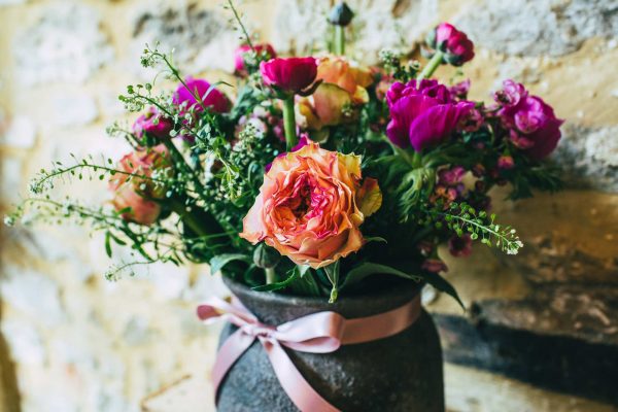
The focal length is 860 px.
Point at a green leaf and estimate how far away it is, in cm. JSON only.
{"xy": [373, 271], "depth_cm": 62.0}
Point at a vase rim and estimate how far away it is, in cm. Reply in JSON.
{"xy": [318, 304], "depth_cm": 63.1}
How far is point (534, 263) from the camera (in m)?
0.756
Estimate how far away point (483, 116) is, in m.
0.652
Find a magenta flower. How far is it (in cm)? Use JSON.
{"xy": [422, 113], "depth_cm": 58.9}
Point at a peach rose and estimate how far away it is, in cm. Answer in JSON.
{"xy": [312, 206], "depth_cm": 56.8}
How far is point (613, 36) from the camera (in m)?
0.697
